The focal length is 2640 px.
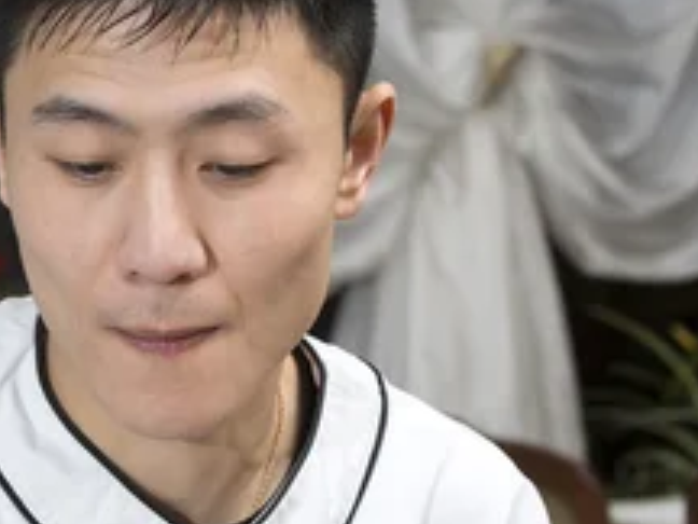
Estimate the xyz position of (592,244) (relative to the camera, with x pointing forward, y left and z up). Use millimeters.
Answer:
(5094, -463, 34)

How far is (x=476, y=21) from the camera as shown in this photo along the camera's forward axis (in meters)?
4.90

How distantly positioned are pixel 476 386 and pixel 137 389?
10.7 ft

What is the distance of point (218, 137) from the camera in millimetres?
1530

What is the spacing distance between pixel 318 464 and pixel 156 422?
0.82 ft

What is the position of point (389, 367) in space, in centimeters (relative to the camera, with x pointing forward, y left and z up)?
(478, -7, -19)

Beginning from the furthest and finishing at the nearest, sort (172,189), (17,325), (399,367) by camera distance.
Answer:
(399,367), (17,325), (172,189)

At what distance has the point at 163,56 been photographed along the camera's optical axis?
1538 millimetres

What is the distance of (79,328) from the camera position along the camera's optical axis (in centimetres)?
155

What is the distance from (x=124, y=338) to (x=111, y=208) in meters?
0.08

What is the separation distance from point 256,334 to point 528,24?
3449 mm

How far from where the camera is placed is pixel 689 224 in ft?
17.2

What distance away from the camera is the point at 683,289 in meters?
5.36

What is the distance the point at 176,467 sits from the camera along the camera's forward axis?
1.73 metres

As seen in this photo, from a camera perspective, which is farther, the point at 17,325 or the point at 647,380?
the point at 647,380

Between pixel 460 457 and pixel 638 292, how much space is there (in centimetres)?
348

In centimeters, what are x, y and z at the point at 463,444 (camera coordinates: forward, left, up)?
(189, -8, -13)

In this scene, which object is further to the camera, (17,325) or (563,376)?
(563,376)

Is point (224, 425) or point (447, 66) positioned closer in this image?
point (224, 425)

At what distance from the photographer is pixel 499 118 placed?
16.2 feet

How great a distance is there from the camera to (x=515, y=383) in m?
4.84

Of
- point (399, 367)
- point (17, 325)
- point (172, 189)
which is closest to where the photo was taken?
point (172, 189)

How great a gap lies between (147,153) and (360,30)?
0.67ft
